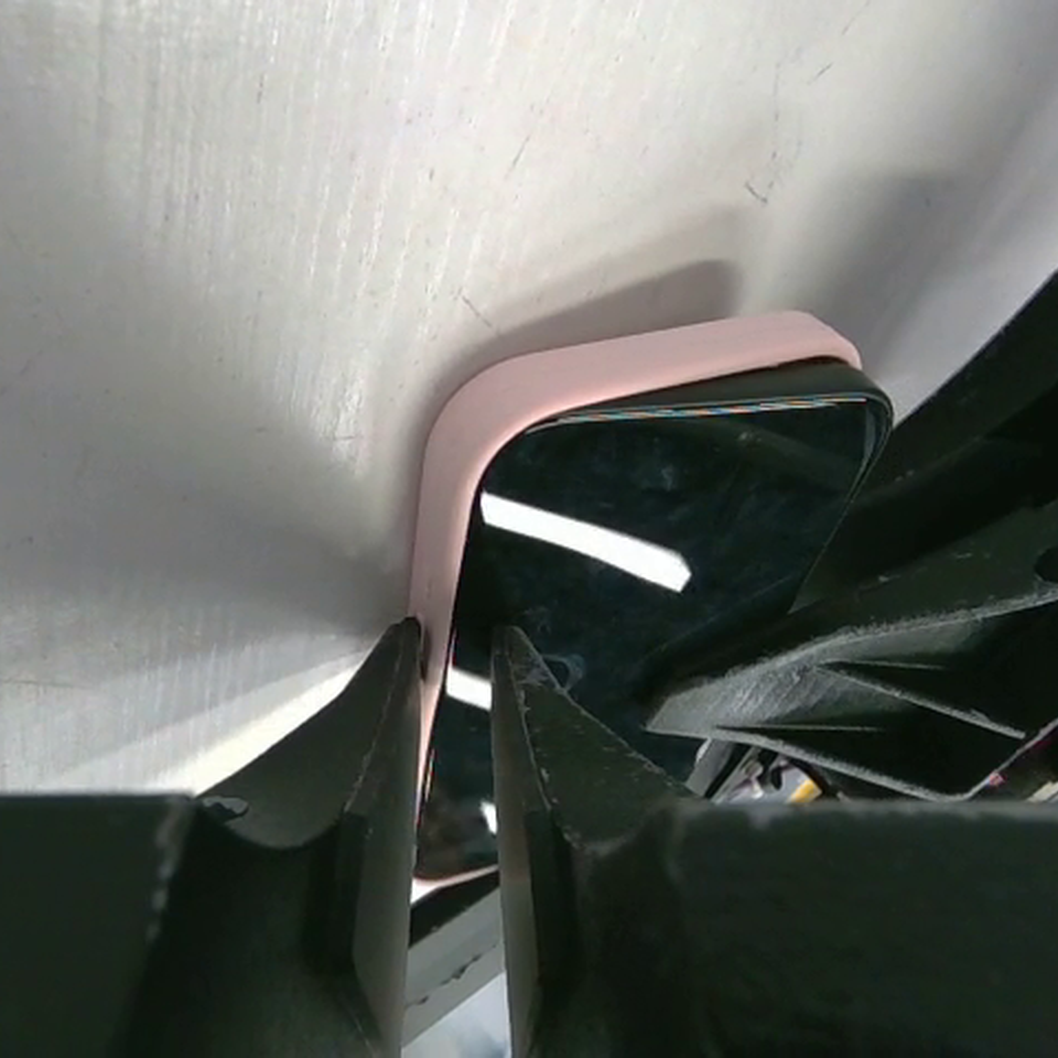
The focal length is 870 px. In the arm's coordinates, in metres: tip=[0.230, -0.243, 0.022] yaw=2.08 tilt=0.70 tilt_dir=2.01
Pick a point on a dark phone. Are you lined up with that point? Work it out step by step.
Dark phone: at (644, 523)
Where the gripper would land, going straight down: (456, 642)
Gap right in the picture ≈ 0.028 m
Gap up in the picture ≈ 0.023 m
Picture right, in the arm's axes = (cos(yaw), sin(yaw)) = (cos(2.08), sin(2.08)) = (-0.487, 0.873)
Picture up, in the arm's axes = (-sin(yaw), cos(yaw)) = (-0.873, -0.487)
Move = gap right × picture right + gap up × picture up = 0.028 × (-0.487, 0.873) + 0.023 × (-0.873, -0.487) = (-0.034, 0.013) m
Target = tip + move = (0.230, -0.243) + (-0.034, 0.013) = (0.196, -0.230) m
Distance to move = √((-0.034)² + 0.013²) = 0.036 m
Lined up (within 0.02 m)? 0.036 ≥ 0.02, so no
